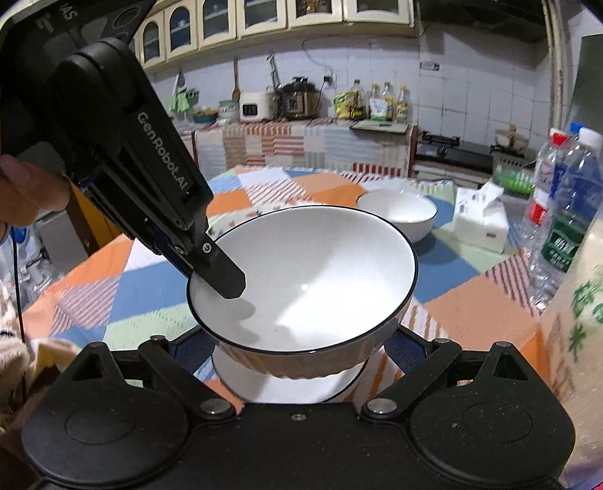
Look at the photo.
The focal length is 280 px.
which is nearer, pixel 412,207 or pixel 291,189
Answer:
Pretty sure it's pixel 412,207.
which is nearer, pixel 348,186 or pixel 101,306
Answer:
Pretty sure it's pixel 101,306.
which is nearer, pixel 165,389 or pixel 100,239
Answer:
Pretty sure it's pixel 165,389.
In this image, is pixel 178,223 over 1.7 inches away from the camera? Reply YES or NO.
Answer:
YES.
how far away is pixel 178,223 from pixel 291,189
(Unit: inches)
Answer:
Roughly 21.1 inches.
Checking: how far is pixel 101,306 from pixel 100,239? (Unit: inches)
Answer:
I'd say 15.8 inches.
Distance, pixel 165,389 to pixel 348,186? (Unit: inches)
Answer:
Approximately 23.5 inches.
